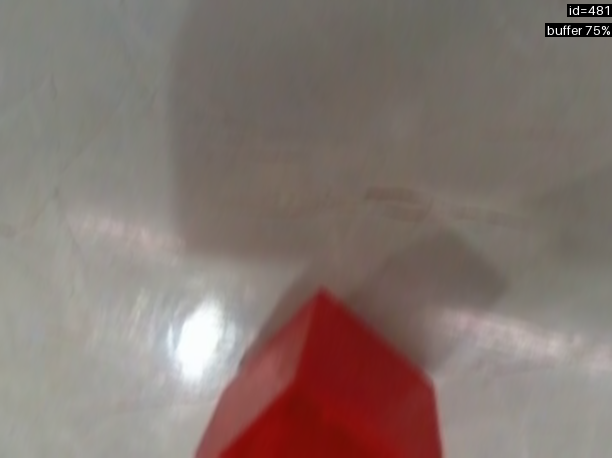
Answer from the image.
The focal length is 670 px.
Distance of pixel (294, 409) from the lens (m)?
0.098 m
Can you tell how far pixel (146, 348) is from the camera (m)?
0.146 m
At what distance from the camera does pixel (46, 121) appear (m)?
0.134 m
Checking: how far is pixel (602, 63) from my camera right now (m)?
0.119 m
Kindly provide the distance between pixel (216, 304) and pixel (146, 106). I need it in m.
0.043 m
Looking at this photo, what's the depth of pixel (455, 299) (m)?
0.135 m
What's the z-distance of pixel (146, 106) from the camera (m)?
0.131 m
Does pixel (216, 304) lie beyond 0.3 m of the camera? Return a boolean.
false
